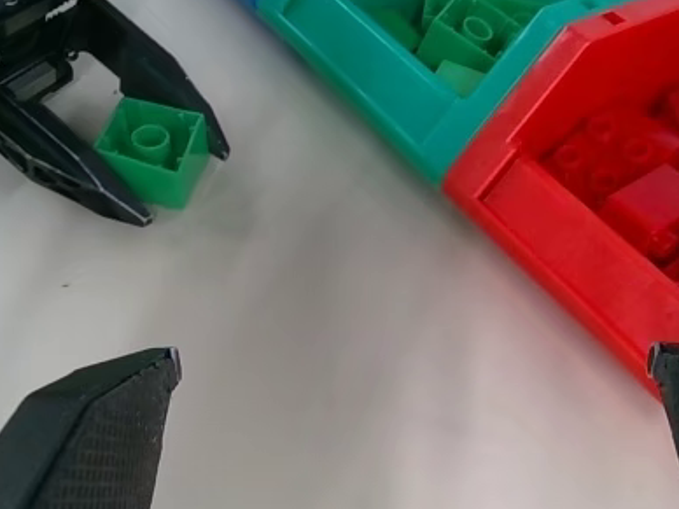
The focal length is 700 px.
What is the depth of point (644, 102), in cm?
26.0
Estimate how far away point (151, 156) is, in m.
0.234
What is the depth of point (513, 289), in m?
0.249
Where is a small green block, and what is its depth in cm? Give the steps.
Position in the image: (156, 146)
Edges: (108, 124), (201, 173)
Size in pixels = √((201 − 108)² + (173 − 124)²) = 105 px
Real size ≈ 3.4 cm
Depth = focal length × real size ÷ size in pixels = 700 × 3.4 ÷ 105 = 22.7 cm
